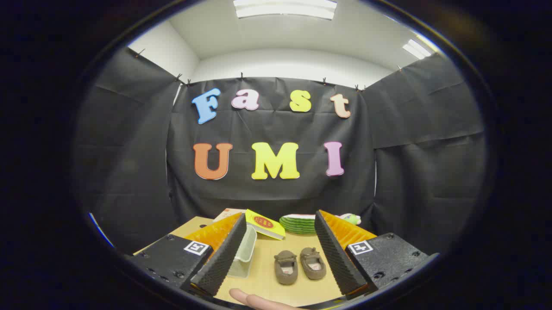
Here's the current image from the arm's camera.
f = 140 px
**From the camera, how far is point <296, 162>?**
approx. 105.9 cm

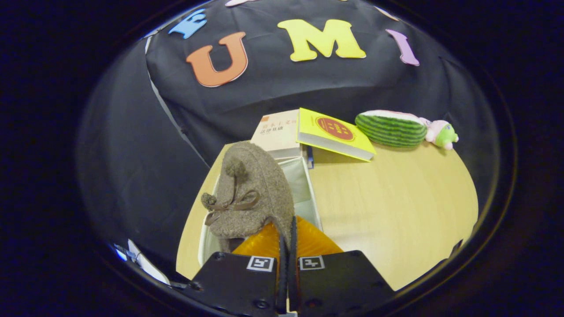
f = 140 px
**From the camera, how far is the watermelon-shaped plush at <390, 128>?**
approx. 37.1 cm

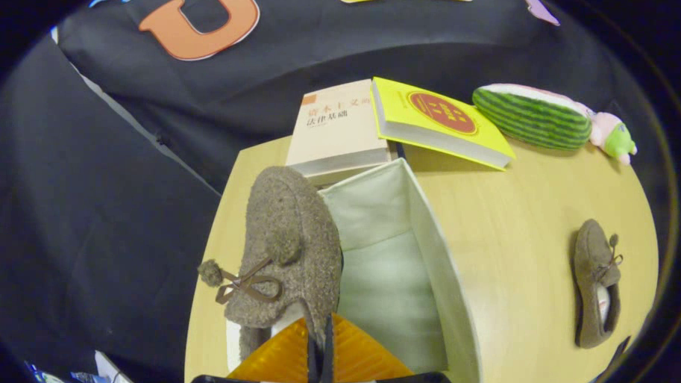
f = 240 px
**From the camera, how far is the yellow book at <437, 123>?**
approx. 34.9 cm

